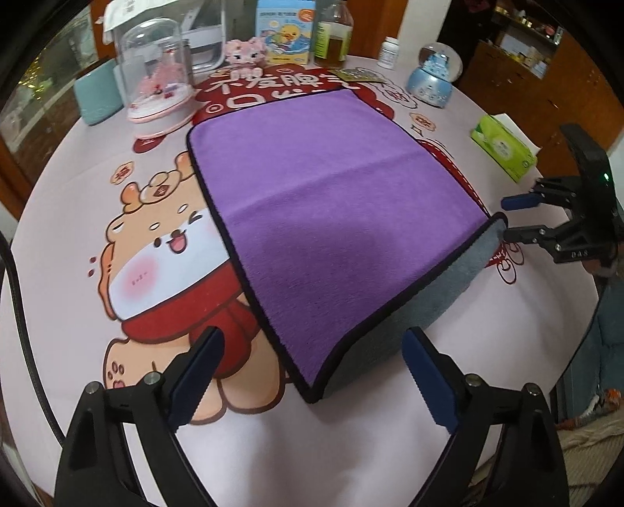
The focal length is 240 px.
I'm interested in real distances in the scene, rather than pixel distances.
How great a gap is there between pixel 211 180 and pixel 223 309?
13.0 cm

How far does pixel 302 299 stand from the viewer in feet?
0.567

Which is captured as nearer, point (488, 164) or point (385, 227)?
point (385, 227)

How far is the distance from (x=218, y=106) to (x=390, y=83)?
0.391 meters

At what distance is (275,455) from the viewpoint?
124mm

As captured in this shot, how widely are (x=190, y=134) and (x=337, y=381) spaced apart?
1.010ft

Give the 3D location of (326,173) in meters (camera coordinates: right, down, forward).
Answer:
(0.016, -0.092, 0.232)

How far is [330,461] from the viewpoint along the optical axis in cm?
12.5

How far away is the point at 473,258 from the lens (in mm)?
186

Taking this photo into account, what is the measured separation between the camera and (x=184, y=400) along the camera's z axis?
0.219ft

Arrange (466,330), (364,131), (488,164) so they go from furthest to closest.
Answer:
(488,164) → (364,131) → (466,330)

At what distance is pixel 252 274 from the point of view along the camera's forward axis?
0.578 ft

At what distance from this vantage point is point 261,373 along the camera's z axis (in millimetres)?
150

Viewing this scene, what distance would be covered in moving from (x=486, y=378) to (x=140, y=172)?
42.9cm

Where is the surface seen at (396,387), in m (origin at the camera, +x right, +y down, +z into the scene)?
(0.064, 0.091, 0.154)

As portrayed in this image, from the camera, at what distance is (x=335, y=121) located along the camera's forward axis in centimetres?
28.2

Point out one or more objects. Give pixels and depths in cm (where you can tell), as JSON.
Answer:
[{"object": "purple towel", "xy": [332, 187], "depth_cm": 22.4}, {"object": "teal canister", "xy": [97, 93]}, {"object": "bottle", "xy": [332, 31]}, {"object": "glass dome", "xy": [155, 81]}, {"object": "pink toy", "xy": [245, 51]}, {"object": "box", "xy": [284, 27]}]

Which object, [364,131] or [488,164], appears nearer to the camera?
[364,131]
